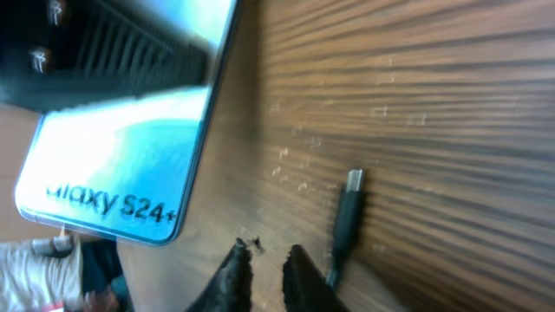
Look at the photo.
Input: Is the phone near (x=105, y=185) less than 4 cm from where the fingers end?
Output: No.
